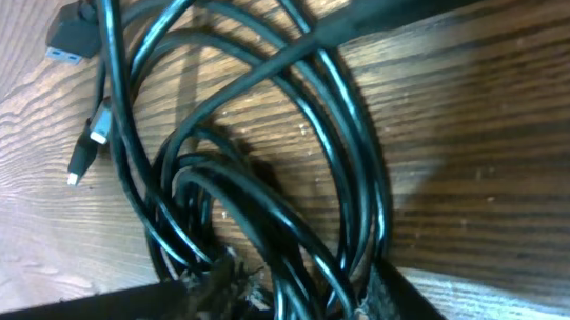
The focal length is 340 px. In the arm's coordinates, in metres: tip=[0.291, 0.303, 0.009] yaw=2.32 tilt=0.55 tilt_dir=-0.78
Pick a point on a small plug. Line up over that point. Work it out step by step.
Small plug: pixel (84, 154)
Spot straight below the gripper: (316, 266)
Error right in the image ≈ -0.139 m
Error up in the image ≈ -0.006 m (as if seen from straight overhead; perspective puts the point's pixel above the landing spot)
Image right, in the arm's axes = (cos(yaw), sin(yaw)) = (cos(2.32), sin(2.32)) = (-0.681, 0.732)
Image up, in the arm's axes = (-sin(yaw), cos(yaw)) = (-0.732, -0.681)
Move = error right * image right + error up * image up = -0.139 * (-0.681, 0.732) + (-0.006) * (-0.732, -0.681) = (0.099, -0.098) m
Goal = tip + move = (0.291, 0.303) + (0.099, -0.098) = (0.390, 0.205) m
Length of the move = sqrt(0.099^2 + (-0.098)^2) = 0.139 m
Lined up already (within 0.02 m)? 0.139 >= 0.02, so no
